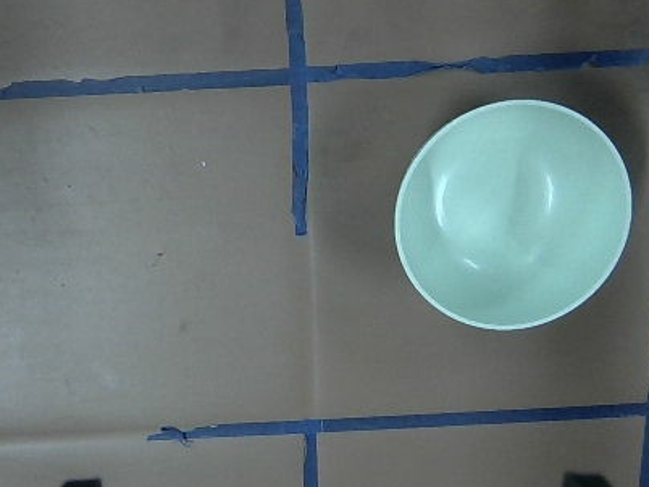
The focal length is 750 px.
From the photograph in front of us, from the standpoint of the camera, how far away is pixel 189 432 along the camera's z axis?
0.516m

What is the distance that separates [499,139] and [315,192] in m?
0.118

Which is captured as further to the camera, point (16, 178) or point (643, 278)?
point (643, 278)

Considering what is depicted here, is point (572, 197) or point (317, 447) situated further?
point (317, 447)

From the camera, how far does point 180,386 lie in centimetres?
50.5

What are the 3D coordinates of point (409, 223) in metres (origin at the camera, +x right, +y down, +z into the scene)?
(0.050, -0.012, 0.449)

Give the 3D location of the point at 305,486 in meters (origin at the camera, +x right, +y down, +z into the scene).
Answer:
(-0.014, 0.172, 0.534)

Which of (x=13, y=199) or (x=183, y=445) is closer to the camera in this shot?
(x=13, y=199)

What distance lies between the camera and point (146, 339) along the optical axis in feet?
1.620

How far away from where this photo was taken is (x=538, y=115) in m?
0.435

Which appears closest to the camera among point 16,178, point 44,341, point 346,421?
point 16,178

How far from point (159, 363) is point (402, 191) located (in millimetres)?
206

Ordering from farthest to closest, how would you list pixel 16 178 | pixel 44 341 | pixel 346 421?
pixel 346 421, pixel 44 341, pixel 16 178

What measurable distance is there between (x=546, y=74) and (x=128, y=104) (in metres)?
0.257

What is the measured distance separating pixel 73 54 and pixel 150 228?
11.7cm

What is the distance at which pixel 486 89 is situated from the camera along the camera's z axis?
46.5cm

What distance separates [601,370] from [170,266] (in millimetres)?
300

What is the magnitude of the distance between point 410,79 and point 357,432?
0.243 meters

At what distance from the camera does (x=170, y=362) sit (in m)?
0.500

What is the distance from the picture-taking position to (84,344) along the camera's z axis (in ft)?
1.614

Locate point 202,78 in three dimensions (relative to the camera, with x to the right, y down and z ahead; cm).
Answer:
(-7.4, -10.1, 44.8)

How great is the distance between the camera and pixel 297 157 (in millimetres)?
467

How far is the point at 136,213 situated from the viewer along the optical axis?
469 mm
